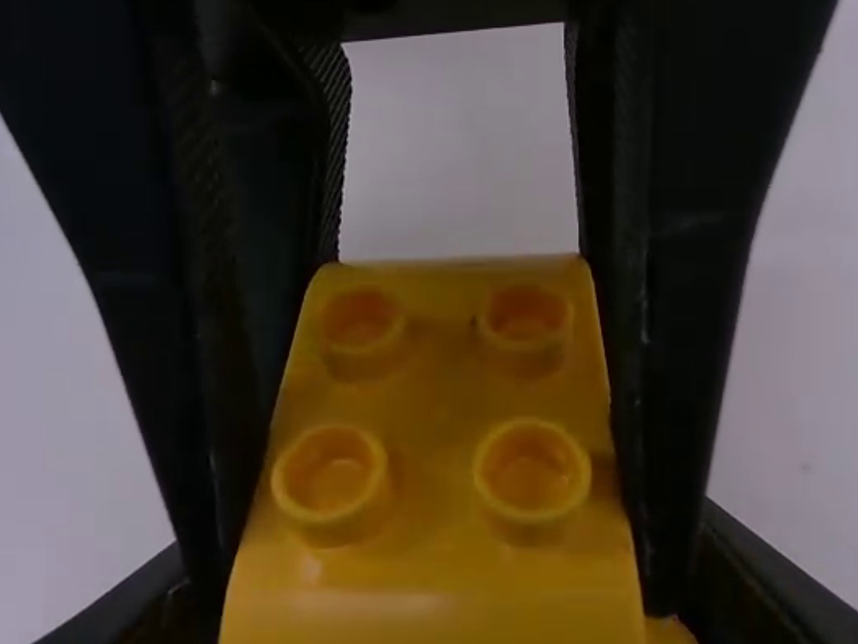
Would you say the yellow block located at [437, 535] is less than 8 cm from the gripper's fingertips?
Yes
